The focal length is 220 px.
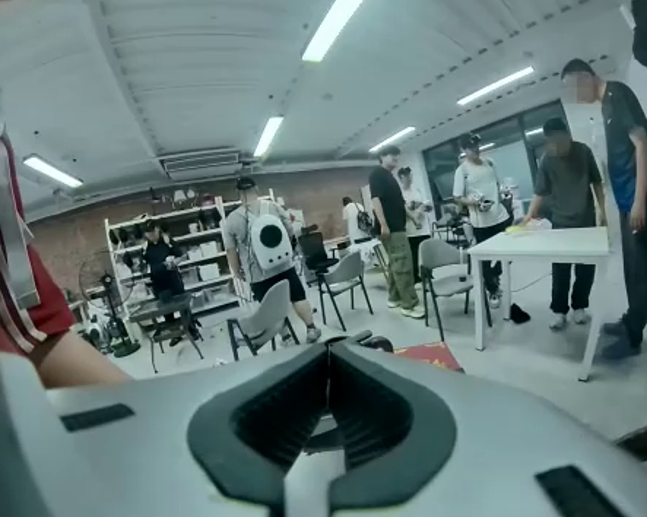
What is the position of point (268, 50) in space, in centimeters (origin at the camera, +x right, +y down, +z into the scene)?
(-57.3, -202.2, 159.2)

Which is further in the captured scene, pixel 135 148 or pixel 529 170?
pixel 529 170

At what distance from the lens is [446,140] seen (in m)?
4.167

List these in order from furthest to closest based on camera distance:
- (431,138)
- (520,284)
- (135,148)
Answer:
1. (431,138)
2. (135,148)
3. (520,284)

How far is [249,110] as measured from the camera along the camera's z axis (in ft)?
8.547

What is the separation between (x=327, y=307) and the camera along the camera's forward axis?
9.788ft

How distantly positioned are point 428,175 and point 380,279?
10.320 feet

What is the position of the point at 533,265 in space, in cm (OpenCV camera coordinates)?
(288.7, 15.6, 232.2)

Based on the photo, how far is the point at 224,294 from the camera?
3.910 metres

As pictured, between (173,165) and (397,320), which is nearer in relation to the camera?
(397,320)

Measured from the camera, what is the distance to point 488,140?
3.557 metres

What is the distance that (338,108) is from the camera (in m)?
3.059

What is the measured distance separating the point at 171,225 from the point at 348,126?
382.3 centimetres

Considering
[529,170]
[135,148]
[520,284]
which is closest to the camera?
[520,284]

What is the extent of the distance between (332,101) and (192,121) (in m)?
2.064

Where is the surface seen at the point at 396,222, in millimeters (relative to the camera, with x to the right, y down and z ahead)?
(728, -352, 2100)

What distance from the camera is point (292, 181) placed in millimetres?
4631

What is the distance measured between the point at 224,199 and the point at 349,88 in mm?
3130

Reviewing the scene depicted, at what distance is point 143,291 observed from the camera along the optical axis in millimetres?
3101

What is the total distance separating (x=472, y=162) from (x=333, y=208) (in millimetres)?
3555

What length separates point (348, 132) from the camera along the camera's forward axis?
4094 mm

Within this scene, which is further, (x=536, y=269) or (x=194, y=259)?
(x=194, y=259)

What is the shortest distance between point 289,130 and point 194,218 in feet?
7.814
